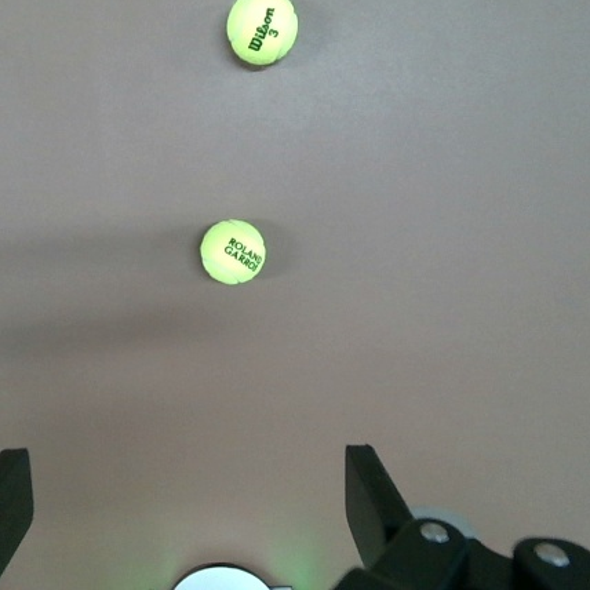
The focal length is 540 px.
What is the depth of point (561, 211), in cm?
58.8
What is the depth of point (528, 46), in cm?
55.1
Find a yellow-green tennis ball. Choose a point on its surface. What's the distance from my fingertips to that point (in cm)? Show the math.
Where the fingertips would meet: pixel (188, 455), depth ≈ 16.4 cm
Yellow-green tennis ball: pixel (235, 251), depth ≈ 54.8 cm
Forward = object depth - fingertip depth = 54.8 - 16.4 = 38.4 cm
Right of the fingertips ≈ 2.2 cm
Down from the fingertips ≈ -7.0 cm
Total distance = √(forward² + right² + down²) = √(38.4² + 2.2² + (-7.0)²) = 39.1 cm
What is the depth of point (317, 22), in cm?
55.1
